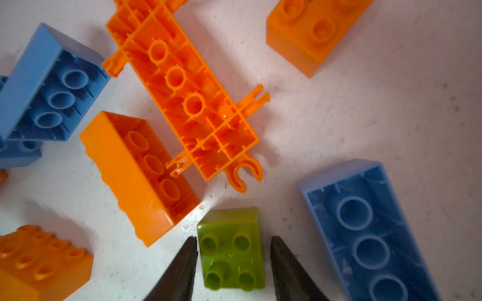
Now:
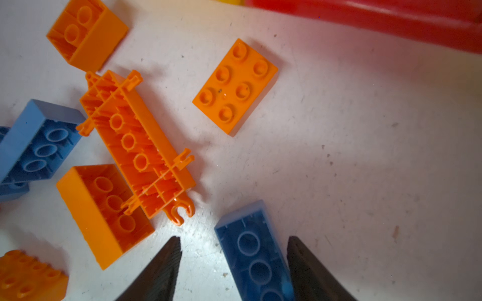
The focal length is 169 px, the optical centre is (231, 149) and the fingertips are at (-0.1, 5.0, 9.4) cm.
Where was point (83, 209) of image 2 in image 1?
[117, 167]
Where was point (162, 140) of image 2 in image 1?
[217, 80]
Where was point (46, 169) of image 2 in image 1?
[61, 128]
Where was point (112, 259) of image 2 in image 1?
[160, 233]
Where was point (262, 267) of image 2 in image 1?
[375, 246]
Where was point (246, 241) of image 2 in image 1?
[347, 210]
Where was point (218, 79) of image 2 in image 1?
out of view
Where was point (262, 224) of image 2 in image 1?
[379, 185]
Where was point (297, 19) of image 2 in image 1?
out of view
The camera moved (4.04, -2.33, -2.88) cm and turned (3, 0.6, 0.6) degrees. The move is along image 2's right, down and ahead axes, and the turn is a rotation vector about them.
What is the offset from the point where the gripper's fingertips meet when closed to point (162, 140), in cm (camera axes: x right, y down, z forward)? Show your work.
Match in image 1: (217, 80)
Lens distortion: small
With the camera's turn undone = (217, 80) rotated by (-3, -0.6, -0.6) degrees = (215, 90)
Parallax in x = 215 − 162 = 53 px
Pixels from centre = 215 − 231 = -16 px
Depth = (focal length × move right − pixels from centre × move ahead) ÷ parallax = (169 × 4.04 − (-16) × (-2.88)) ÷ 53 = (682.76 − 46.08) ÷ 53 = 636.68 ÷ 53 = 12.0 cm
Right of the camera = (x − centre x) × depth ÷ focal length = (162 − 231) × 12.0 ÷ 169 = -4.9 cm
Down from the camera = (y − centre y) × depth ÷ focal length = (140 − 149) × 12.0 ÷ 169 = -0.6 cm
Offset = (right, down, depth) − fingertips = (-4.9, -0.6, 12.0) − (-0.1, 5.0, 9.4) = (-4.8, -5.6, 2.6) cm
Between the fingers? no
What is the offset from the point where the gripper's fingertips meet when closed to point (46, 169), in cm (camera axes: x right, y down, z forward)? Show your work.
Match in image 1: (61, 128)
Lens distortion: small
With the camera's turn undone = (61, 128) rotated by (-3, -0.6, -0.6) degrees = (58, 139)
Parallax in y = 139 − 169 = -30 px
Pixels from centre = 139 − 149 = -10 px
Depth = (focal length × move down − pixels from centre × move ahead) ÷ parallax = (169 × (-2.33) − (-10) × (-2.88)) ÷ (-30) = (-393.77 − 28.8) ÷ (-30) = -422.57 ÷ (-30) = 14.1 cm
Right of the camera ≈ -15.5 cm
Down from the camera ≈ 1.5 cm
Offset = (right, down, depth) − fingertips = (-15.5, 1.5, 14.1) − (-0.1, 5.0, 9.4) = (-15.4, -3.5, 4.7) cm
Between the fingers? no
